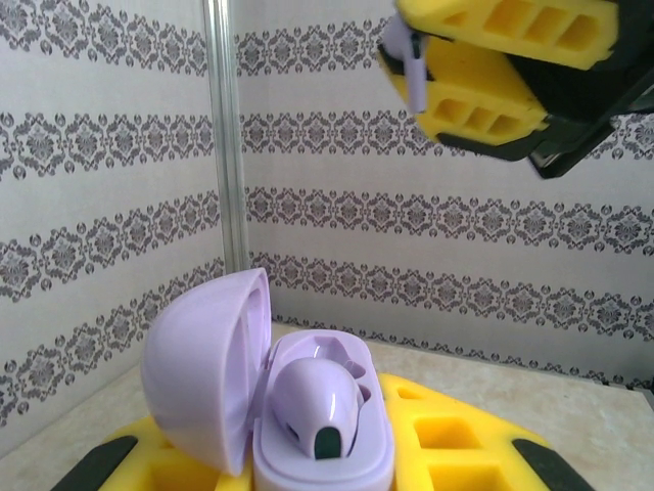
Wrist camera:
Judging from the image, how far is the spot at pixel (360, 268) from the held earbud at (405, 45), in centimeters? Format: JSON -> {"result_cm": 62.5}
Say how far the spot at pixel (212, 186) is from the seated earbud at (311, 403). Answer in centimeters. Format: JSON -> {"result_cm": 74.1}
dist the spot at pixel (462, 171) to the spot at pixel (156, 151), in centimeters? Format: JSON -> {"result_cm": 47.6}
